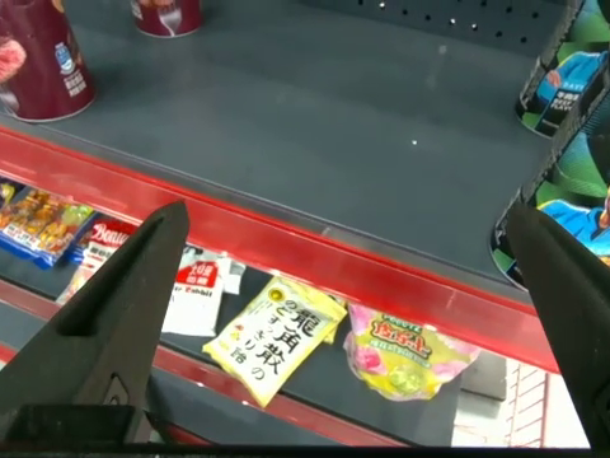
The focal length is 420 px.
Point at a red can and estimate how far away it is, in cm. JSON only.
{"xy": [178, 20], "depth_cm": 40.1}
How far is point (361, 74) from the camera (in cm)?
38.8
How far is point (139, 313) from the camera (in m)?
0.092
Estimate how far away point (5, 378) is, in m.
0.068
